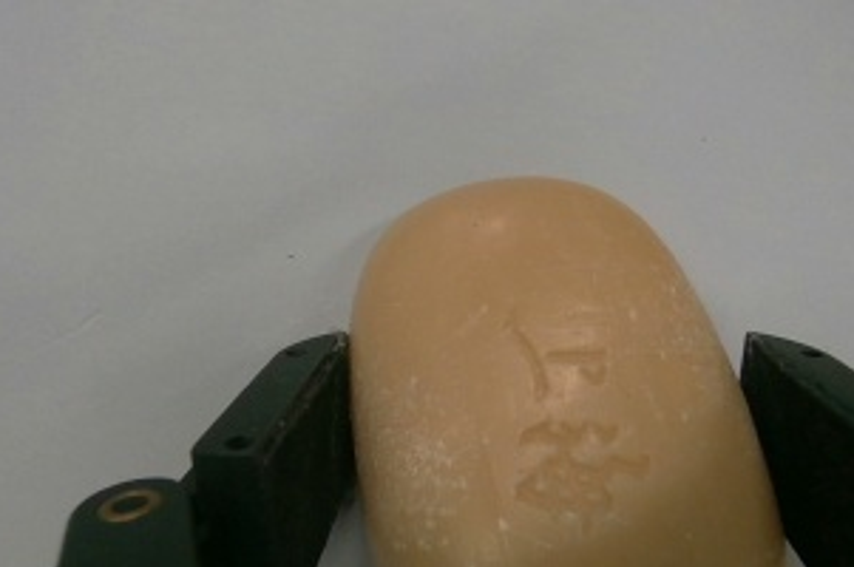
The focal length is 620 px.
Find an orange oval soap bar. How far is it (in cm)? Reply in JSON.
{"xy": [577, 540], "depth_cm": 6.6}
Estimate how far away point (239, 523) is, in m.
0.065
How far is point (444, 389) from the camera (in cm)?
7.5
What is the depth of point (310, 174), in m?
0.129
